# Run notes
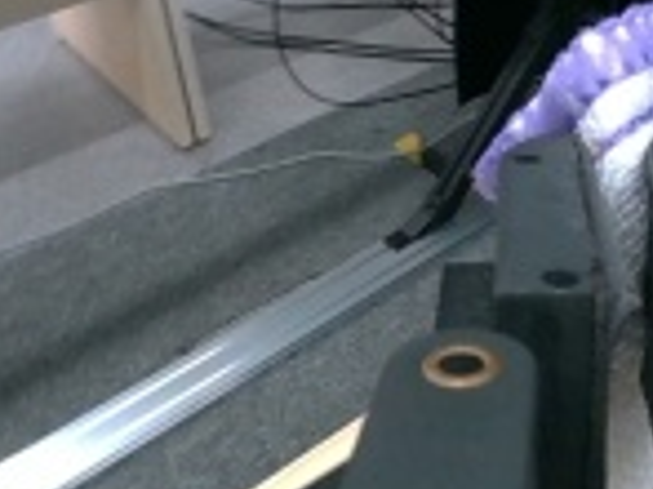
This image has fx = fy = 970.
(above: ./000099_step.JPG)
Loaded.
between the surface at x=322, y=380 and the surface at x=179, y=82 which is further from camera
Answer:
the surface at x=179, y=82
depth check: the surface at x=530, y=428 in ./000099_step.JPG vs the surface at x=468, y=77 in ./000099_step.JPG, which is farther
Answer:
the surface at x=468, y=77 in ./000099_step.JPG
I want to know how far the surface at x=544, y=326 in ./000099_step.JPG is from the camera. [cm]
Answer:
7 cm
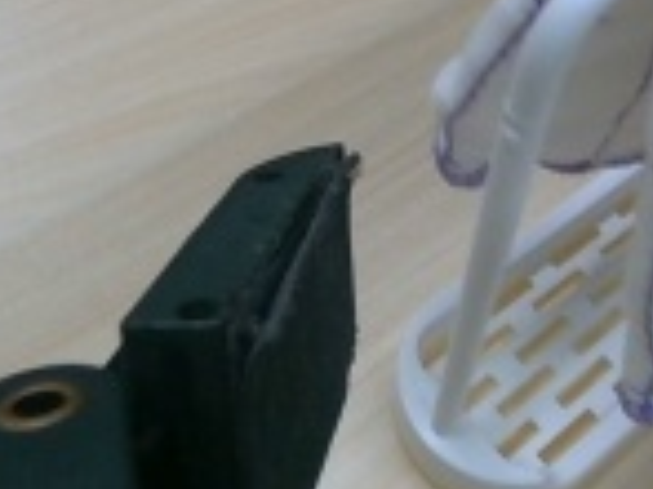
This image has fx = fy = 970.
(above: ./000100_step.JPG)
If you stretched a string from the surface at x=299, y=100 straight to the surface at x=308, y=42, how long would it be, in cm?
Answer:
3 cm
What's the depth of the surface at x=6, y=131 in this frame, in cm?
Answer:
36 cm
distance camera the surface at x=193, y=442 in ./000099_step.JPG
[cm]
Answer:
128 cm
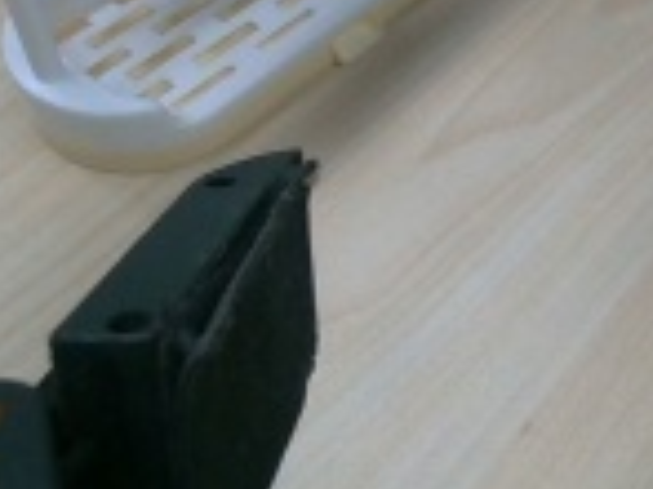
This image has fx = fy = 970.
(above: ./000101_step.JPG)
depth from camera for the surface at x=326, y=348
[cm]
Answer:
25 cm
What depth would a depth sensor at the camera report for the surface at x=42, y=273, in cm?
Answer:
27 cm
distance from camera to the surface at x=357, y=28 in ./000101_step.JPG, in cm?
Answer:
30 cm
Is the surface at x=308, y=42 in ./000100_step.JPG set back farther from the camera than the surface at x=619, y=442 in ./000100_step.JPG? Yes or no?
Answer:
yes
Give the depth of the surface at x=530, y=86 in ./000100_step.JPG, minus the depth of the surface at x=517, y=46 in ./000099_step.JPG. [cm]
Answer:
-130 cm
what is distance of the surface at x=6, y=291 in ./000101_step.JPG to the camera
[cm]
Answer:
26 cm
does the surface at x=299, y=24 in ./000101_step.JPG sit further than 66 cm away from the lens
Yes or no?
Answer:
no
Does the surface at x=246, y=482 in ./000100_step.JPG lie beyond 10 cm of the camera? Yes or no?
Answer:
no
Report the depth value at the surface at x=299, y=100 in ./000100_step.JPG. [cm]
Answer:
36 cm
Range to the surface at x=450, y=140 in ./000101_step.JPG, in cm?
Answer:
28 cm
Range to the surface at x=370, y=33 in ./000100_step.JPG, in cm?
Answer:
38 cm
